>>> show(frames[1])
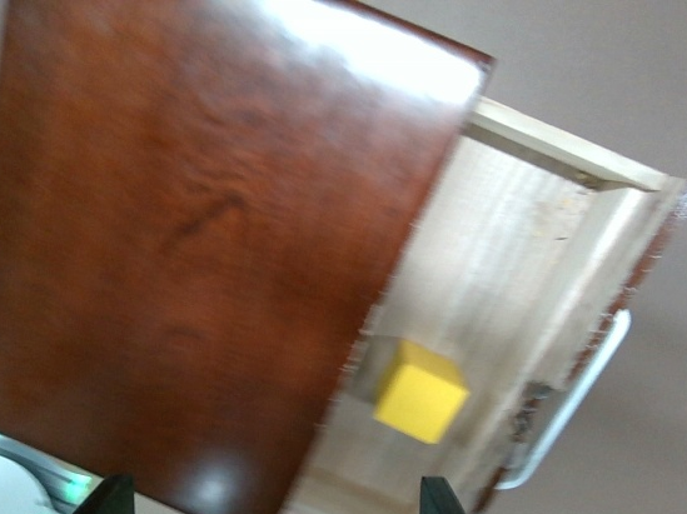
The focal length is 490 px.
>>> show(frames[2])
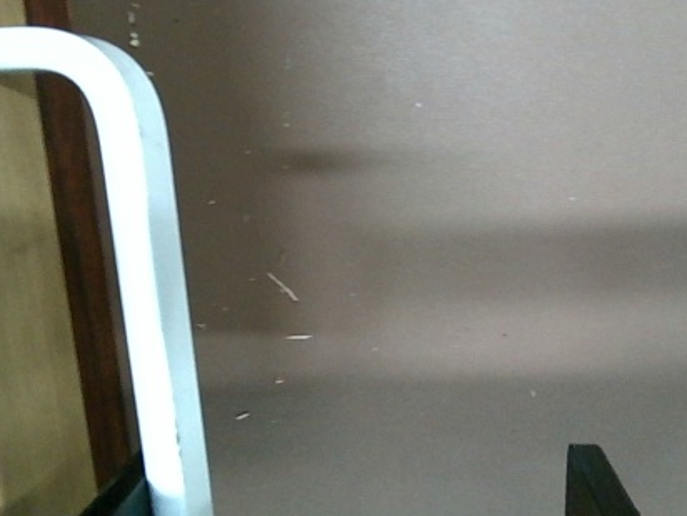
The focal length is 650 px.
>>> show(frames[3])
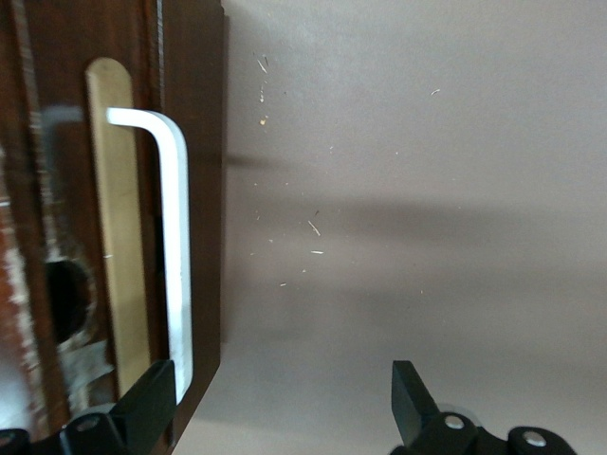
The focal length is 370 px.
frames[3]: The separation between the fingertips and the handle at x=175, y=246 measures 7.9 cm.
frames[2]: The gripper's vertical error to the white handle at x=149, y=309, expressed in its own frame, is 4.9 cm up.
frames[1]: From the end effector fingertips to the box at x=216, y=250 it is 16.2 cm.
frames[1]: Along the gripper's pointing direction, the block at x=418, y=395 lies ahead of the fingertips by 17.8 cm.
